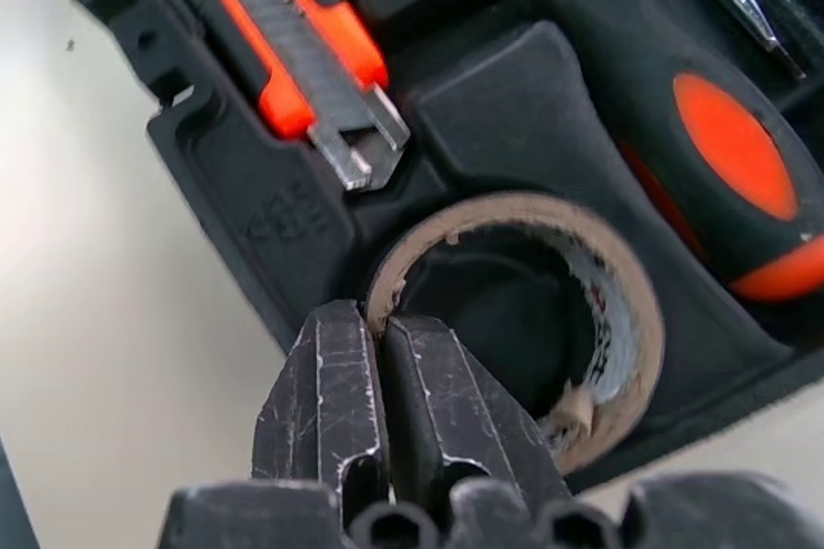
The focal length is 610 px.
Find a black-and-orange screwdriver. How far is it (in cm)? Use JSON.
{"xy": [720, 160], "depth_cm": 11.6}
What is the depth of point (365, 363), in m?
0.08
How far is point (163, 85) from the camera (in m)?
0.14
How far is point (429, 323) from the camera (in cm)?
9.5
